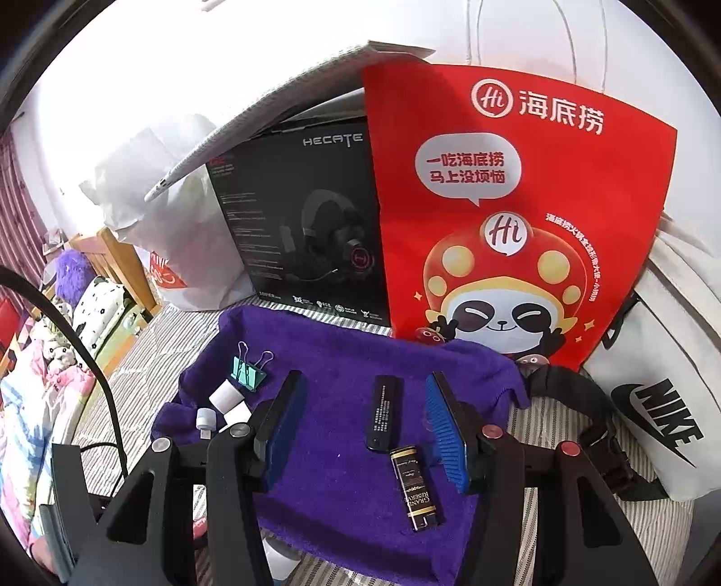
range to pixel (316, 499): 199 millimetres
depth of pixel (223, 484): 52 millimetres
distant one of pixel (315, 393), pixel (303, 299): Pixel (303, 299)
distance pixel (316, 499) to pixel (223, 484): 194 millimetres
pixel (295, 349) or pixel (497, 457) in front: Pixel (497, 457)
